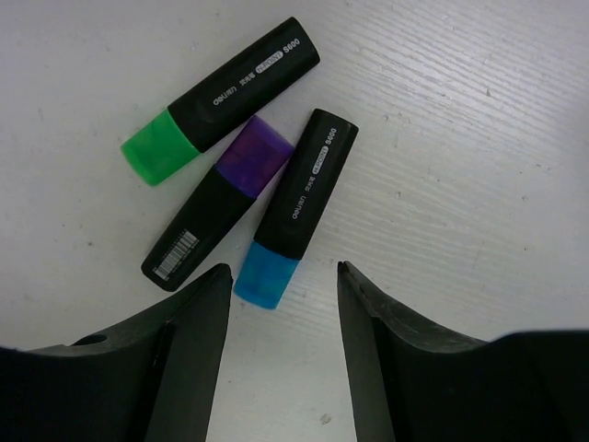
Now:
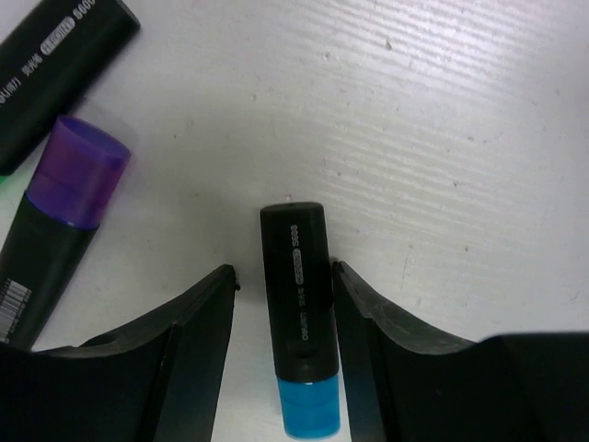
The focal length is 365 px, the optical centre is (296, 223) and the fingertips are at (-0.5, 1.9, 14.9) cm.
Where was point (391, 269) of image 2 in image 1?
[465, 258]
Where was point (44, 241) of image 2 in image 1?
[221, 203]
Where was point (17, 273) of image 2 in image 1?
[192, 225]
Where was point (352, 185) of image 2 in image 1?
[446, 190]
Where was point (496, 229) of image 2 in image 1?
[550, 236]
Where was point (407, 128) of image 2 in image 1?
[493, 153]
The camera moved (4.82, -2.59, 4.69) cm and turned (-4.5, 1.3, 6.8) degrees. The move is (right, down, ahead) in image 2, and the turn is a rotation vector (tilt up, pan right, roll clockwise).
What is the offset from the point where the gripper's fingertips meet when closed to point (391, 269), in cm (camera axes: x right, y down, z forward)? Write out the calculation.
Match in image 1: (465, 258)
Lens distortion: small
Corrected for the turn = (465, 258) rotated by (4.5, -1.3, -6.8) degrees = (456, 210)
Parallax in x = 456 - 391 = 65 px
Pixels from centre = 456 - 296 = 160 px
Depth = (focal length × move right - pixels from centre × move ahead) / parallax = (365 × 4.82 - 160 × 4.69) / 65 = (1759.3 - 750.4) / 65 = 1008.9 / 65 = 15.5 cm
Right of the camera = (x - centre x) × depth / focal length = (391 - 296) × 15.5 / 365 = 4.0 cm
Down from the camera = (y - centre y) × depth / focal length = (269 - 223) × 15.5 / 365 = 2.0 cm
Offset = (right, down, depth) - fingertips = (4.0, 2.0, 15.5) - (-0.5, 1.9, 14.9) = (4.5, 0.1, 0.6) cm
Between the fingers? maybe
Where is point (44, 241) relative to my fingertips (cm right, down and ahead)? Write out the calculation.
Match in image 1: (221, 203)
Lens distortion: small
Corrected for the turn = (221, 203) rotated by (4.5, -1.3, -6.8) degrees = (208, 184)
Parallax in x = 208 - 44 = 164 px
Pixels from centre = 208 - 296 = -88 px
Depth = (focal length × move right - pixels from centre × move ahead) / parallax = (365 × 4.82 - (-88) × 4.69) / 164 = (1759.3 - (-412.72)) / 164 = 2172.02 / 164 = 13.2 cm
Right of the camera = (x - centre x) × depth / focal length = (44 - 296) × 13.2 / 365 = -9.1 cm
Down from the camera = (y - centre y) × depth / focal length = (241 - 223) × 13.2 / 365 = 0.7 cm
Offset = (right, down, depth) - fingertips = (-9.1, 0.7, 13.2) - (-0.5, 1.9, 14.9) = (-8.6, -1.2, -1.7) cm
Between the fingers? no
